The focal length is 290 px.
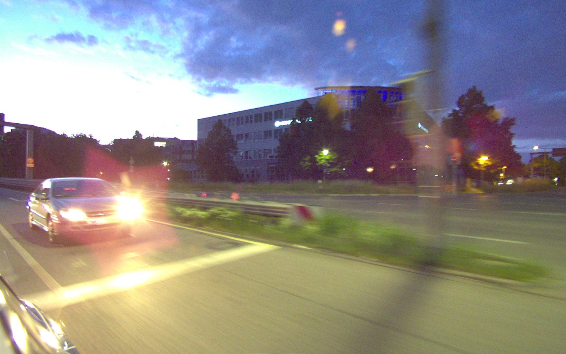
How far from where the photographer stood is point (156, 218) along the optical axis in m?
10.7

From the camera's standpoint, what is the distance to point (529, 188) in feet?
80.8

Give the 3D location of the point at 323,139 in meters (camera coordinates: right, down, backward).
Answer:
(5.07, -3.98, -33.50)

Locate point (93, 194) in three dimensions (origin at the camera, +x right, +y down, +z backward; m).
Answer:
(-4.84, 0.48, -7.71)

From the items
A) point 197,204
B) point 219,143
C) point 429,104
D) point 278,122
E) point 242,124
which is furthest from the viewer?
point 242,124

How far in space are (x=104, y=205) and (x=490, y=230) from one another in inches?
391

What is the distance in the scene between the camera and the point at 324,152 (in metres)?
32.9

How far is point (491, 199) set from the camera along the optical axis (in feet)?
58.6

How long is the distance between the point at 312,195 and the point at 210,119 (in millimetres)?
52327

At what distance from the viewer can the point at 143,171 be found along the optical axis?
5687cm

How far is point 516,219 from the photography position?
9913 mm

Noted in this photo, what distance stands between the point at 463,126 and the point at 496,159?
17.5ft

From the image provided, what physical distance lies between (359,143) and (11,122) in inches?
1471

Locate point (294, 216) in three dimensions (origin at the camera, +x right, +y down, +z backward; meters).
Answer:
(0.42, 1.03, -7.63)

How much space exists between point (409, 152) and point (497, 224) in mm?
31208

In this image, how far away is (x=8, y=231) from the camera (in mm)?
8266

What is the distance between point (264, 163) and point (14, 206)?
128ft

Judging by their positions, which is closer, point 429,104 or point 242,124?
point 429,104

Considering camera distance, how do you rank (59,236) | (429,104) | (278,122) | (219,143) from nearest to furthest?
(429,104), (59,236), (219,143), (278,122)

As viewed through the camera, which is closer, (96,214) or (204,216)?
(96,214)

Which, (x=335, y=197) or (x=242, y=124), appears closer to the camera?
(x=335, y=197)

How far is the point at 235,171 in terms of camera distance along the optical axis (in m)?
49.2

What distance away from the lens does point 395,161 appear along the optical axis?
4024 centimetres
